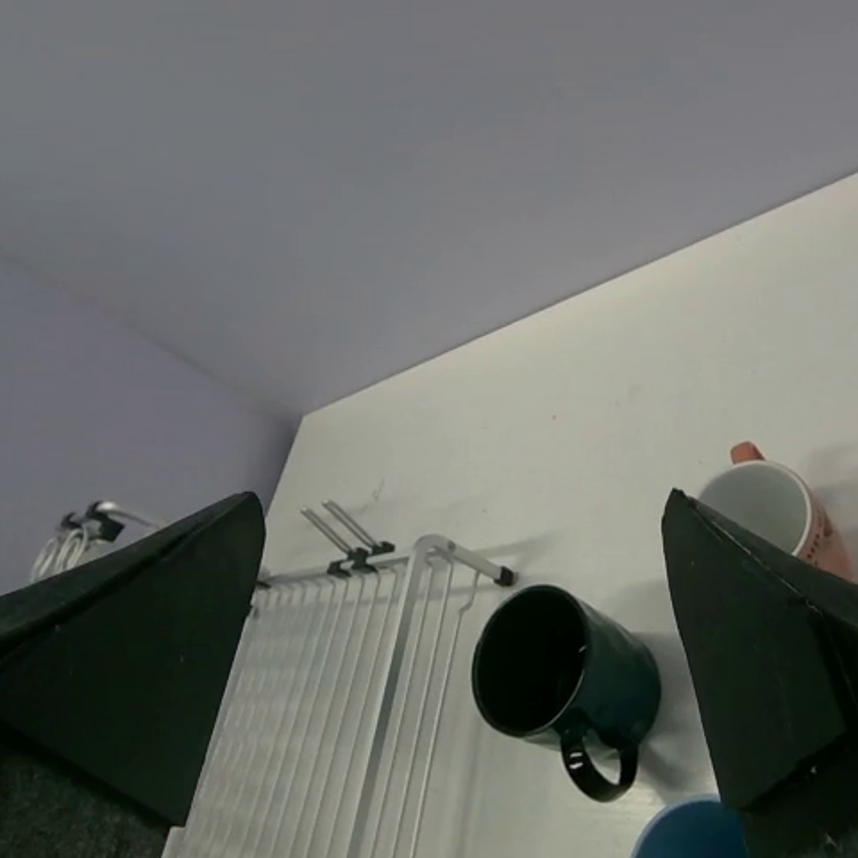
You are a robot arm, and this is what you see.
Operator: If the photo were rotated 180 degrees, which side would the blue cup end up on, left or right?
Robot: Left
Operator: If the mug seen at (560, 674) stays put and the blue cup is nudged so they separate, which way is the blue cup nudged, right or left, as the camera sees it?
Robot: Right
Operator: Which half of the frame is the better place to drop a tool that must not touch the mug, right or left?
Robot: Left
